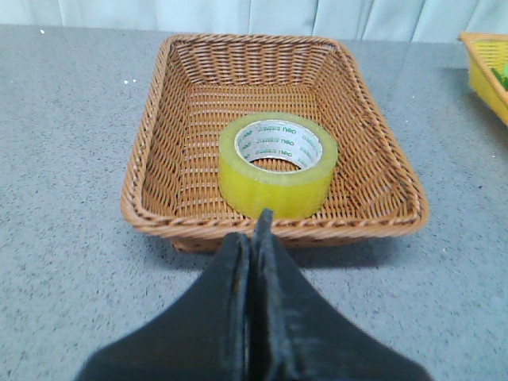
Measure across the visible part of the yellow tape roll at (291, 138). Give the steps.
Physical span ≈ 10.2 cm
Edges: (219, 165), (334, 165)
Apparent span = 334 - 219 = 115 px
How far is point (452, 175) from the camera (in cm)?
44.5
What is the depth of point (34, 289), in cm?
30.6
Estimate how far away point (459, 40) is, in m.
0.576
